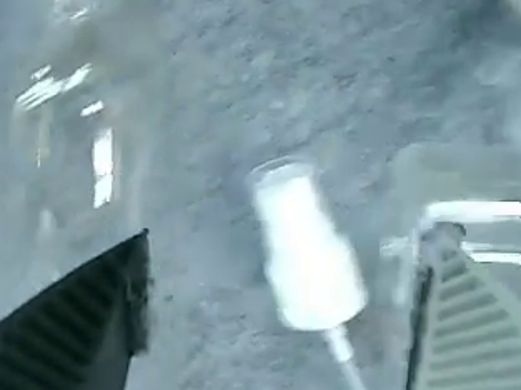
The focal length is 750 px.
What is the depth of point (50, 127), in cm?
19.4
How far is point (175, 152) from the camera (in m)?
0.196
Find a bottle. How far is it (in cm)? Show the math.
Location: (82, 130)
Edge pixels: (14, 114), (152, 134)
Size in the image = sqrt((152 - 14)^2 + (134 - 114)^2) = 139 px
True size: about 3.6 cm
Depth = focal length * true size / size in the image = 750 * 3.6 / 139 = 19.4 cm
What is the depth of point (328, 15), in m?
0.181
